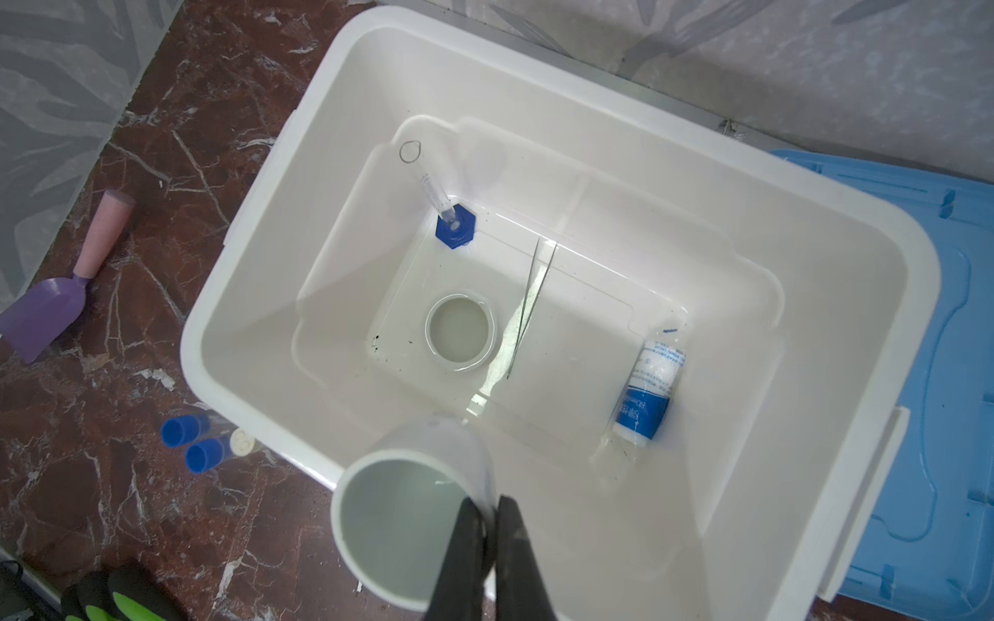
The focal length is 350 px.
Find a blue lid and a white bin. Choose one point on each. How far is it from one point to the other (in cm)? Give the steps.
Blue lid: pixel (184, 428), depth ≈ 19.8 cm
White bin: pixel (795, 270), depth ≈ 20.8 cm
Gap in the image plane ≈ 36.6 cm
Depth gap = 20.8 − 19.8 = 1.0 cm
Distance = √(gap in the image plane² + depth gap²) = √(36.6² + 1.0²) = 36.6 cm
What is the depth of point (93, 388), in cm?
39.8
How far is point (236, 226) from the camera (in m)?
0.200
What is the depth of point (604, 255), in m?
0.323
